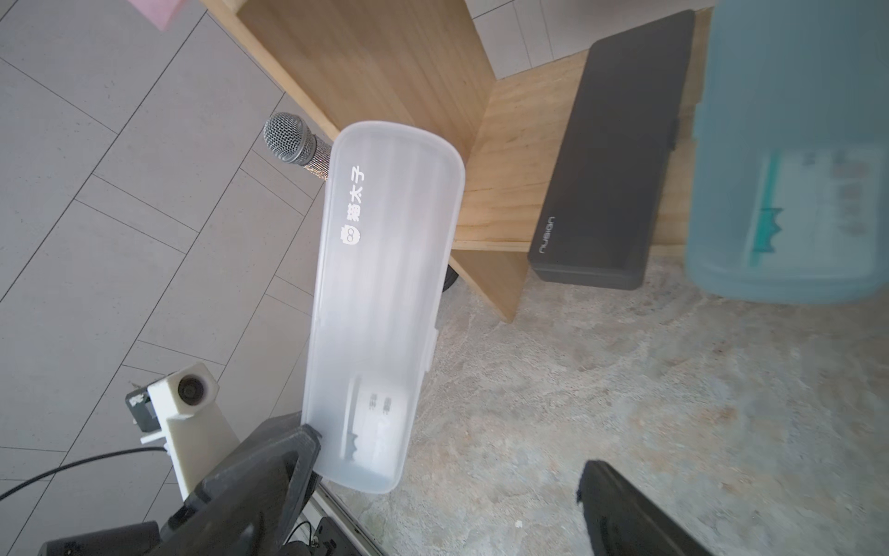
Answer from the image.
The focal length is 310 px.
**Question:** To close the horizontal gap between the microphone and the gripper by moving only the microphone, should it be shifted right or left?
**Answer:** right

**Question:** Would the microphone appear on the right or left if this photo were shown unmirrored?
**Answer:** left

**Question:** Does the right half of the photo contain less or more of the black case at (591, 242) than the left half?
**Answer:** more

